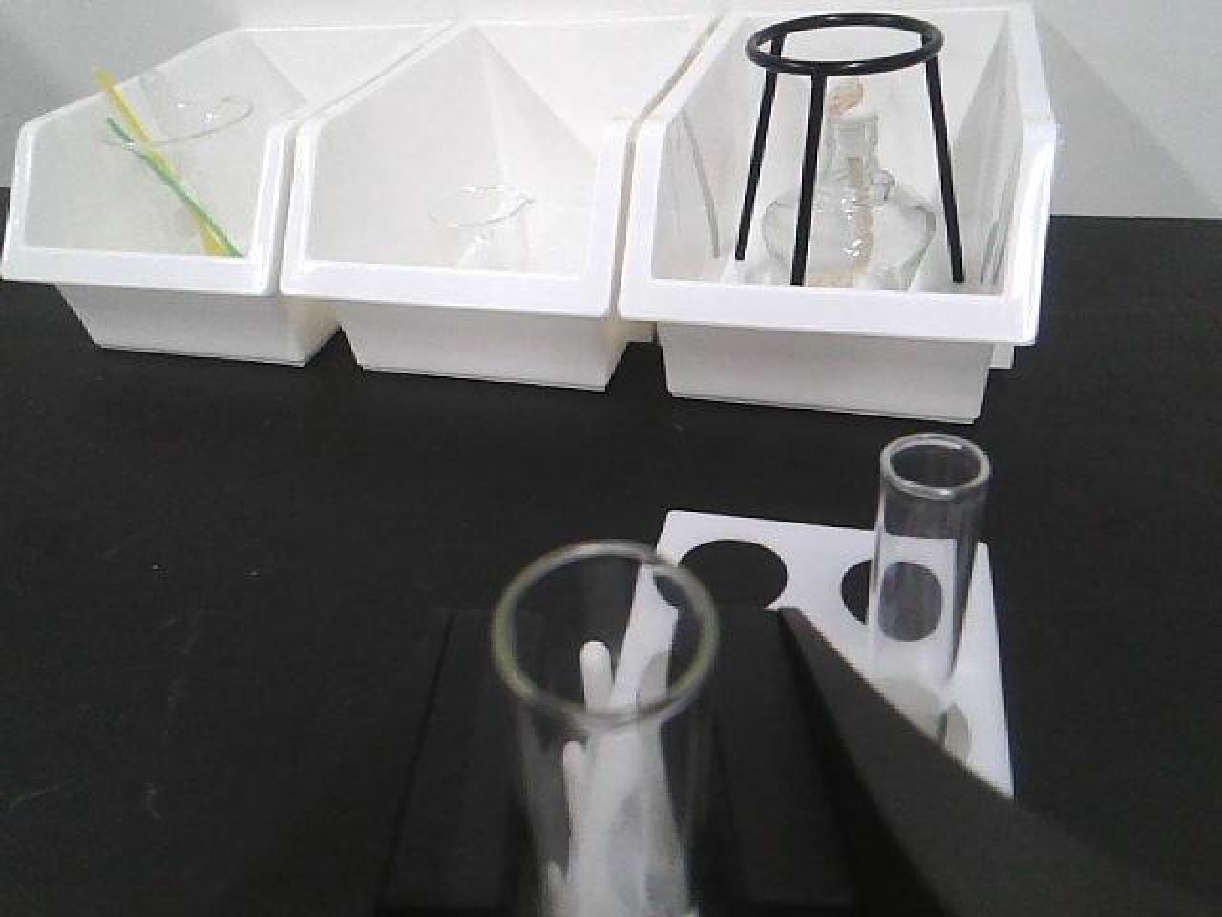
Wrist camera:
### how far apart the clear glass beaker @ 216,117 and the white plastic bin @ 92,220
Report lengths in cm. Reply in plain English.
Looks like 10 centimeters.

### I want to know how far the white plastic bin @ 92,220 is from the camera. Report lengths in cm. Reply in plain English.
49 centimeters, roughly.

